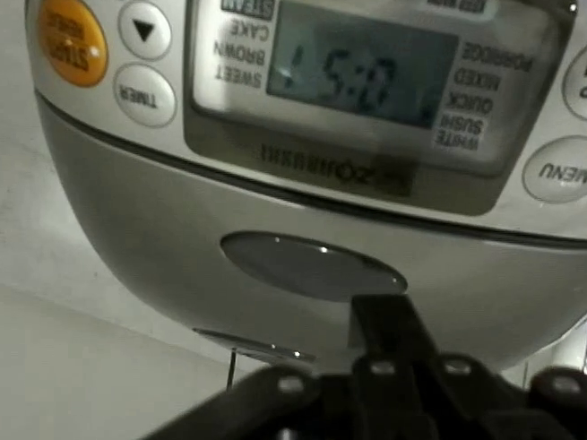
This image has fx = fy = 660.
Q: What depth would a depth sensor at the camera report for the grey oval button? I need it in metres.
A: around 0.206m
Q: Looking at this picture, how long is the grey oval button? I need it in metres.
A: around 0.060m
